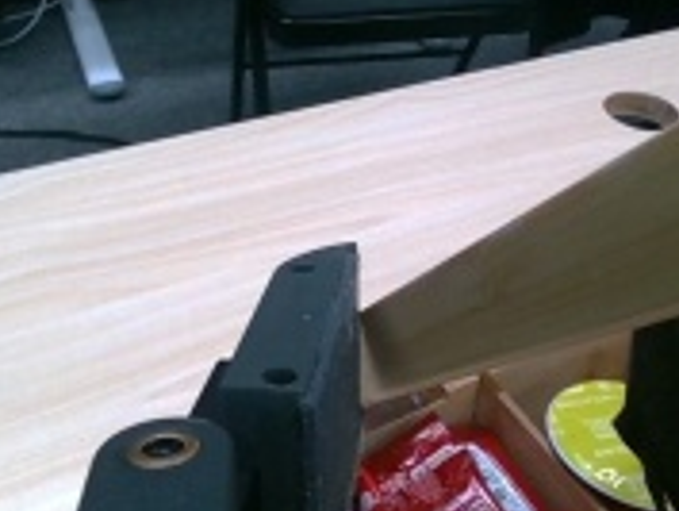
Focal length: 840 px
Quick one: depth of pixel [324, 9]? A rough figure will do. Answer: 115 centimeters
Estimate how far from the lens pixel [535, 82] is. A rough figure will do. Answer: 55 centimeters
Depth estimate for pixel [531, 78], please. A rough figure will do. Answer: 55 centimeters
Out of pixel [124, 466] and pixel [9, 28], which is closer in? Answer: pixel [124, 466]
How far apart, point to point, are pixel [531, 78] and pixel [63, 71]? A rough figure will do. Answer: 152 centimeters
depth from camera for pixel [63, 71]
A rough figure will do. Answer: 186 centimeters
Compute the depth of pixel [97, 5] in camera coordinates. A rough figure will do. Answer: 213 centimeters
Between pixel [535, 82] and pixel [9, 28], what's the distance? A rough figure will do. Answer: 171 centimeters
